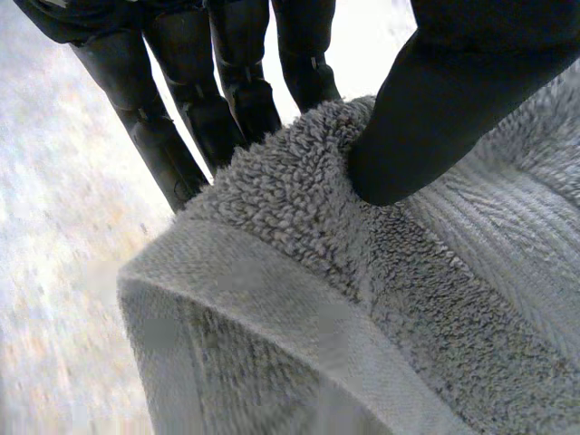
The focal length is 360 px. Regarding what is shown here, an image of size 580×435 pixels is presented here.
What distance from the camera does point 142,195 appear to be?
68.2 centimetres

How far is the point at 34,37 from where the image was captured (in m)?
0.83

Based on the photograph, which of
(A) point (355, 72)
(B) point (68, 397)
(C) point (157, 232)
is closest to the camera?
(B) point (68, 397)

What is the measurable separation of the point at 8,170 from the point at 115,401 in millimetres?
497

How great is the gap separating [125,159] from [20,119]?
254 mm

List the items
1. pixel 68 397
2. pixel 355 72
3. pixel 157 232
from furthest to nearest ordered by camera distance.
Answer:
pixel 355 72 > pixel 157 232 > pixel 68 397

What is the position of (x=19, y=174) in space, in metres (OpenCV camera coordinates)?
(-0.532, -0.091, 0.691)

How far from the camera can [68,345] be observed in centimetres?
57.1

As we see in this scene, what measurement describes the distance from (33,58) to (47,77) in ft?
0.23

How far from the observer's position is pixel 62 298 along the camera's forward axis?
60.0cm

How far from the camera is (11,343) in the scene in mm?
570

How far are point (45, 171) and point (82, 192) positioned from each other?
95mm

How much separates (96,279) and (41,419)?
0.22 meters

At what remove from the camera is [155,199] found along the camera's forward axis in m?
0.68

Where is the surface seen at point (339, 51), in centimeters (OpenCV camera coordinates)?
(10.9, -38.3, 79.9)

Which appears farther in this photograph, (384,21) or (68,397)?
(384,21)

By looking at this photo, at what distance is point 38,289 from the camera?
605mm

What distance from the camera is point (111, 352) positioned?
1.864 feet

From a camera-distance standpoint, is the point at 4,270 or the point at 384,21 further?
the point at 384,21

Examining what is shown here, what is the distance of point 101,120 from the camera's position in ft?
2.45

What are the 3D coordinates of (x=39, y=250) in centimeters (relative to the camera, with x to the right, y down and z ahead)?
(-45.1, 5.4, 63.2)

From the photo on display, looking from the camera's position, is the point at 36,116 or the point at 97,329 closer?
the point at 97,329

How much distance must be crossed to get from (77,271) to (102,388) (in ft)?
0.67
